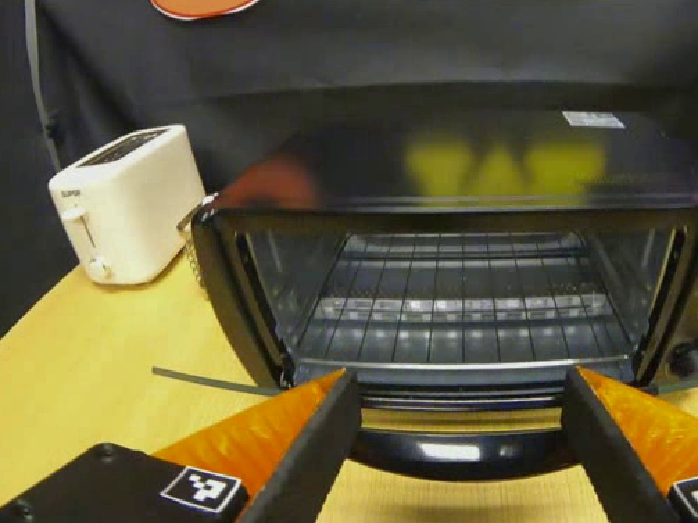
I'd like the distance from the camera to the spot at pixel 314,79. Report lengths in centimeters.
61 cm

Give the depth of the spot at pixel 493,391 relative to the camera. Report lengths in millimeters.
267 mm

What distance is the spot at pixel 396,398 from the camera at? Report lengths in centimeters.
28 cm

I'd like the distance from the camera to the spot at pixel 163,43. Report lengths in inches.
24 in

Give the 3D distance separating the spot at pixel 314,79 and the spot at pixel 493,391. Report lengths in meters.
0.55 m

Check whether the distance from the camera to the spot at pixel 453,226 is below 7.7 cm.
no

